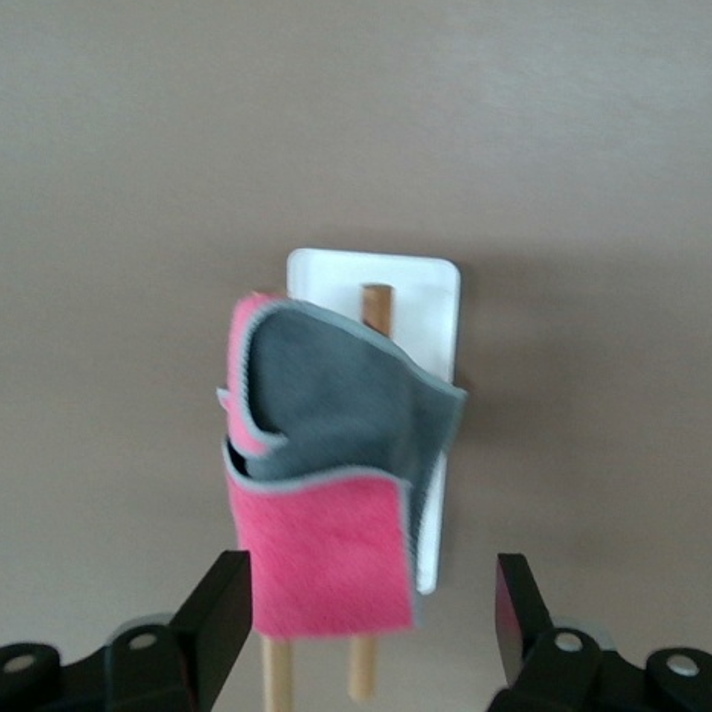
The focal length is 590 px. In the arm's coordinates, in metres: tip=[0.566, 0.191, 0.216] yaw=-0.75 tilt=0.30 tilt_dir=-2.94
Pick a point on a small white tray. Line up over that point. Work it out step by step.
Small white tray: pixel (330, 278)
Spot straight below the gripper: (453, 338)
Offset right in the picture ≈ -0.077 m
Offset up in the picture ≈ 0.037 m
Picture right, in the arm's axes = (cos(yaw), sin(yaw)) = (cos(-0.75), sin(-0.75)) = (0.732, -0.682)
Picture up, in the arm's axes = (-sin(yaw), cos(yaw)) = (0.682, 0.732)
Move = offset right * picture right + offset up * picture up = -0.077 * (0.732, -0.682) + 0.037 * (0.682, 0.732) = (-0.031, 0.080) m
Target = tip + move = (0.566, 0.191) + (-0.031, 0.080) = (0.535, 0.271) m
Length of the move = sqrt((-0.031)^2 + 0.080^2) = 0.086 m
Lined up already (within 0.02 m)? 0.086 >= 0.02, so no
